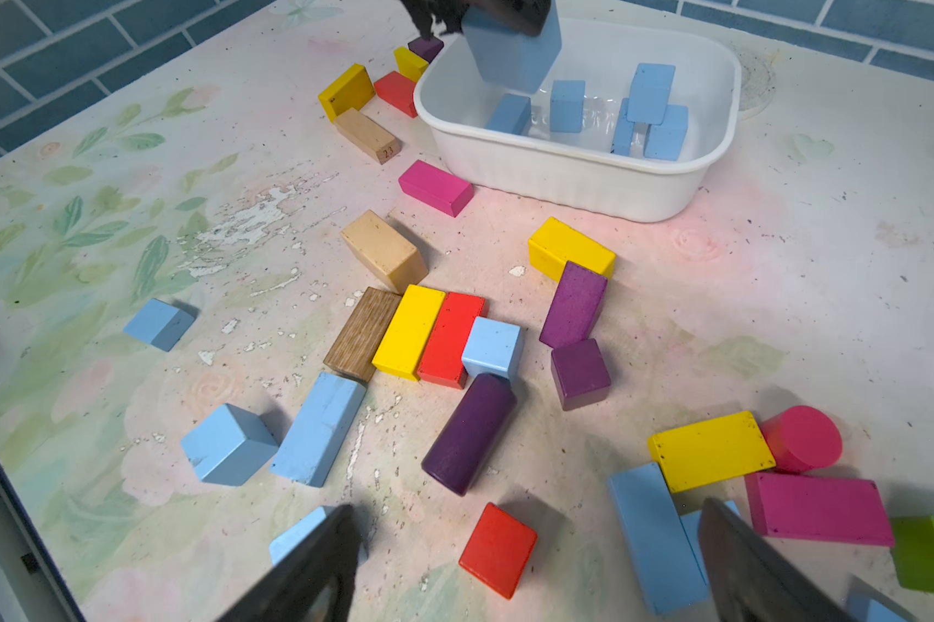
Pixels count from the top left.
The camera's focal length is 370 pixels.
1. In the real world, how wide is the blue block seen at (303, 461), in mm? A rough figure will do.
32
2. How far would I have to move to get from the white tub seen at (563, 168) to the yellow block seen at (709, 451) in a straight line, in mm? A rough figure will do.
198
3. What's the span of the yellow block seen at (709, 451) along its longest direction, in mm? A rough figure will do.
60
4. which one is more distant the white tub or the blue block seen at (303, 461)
white tub
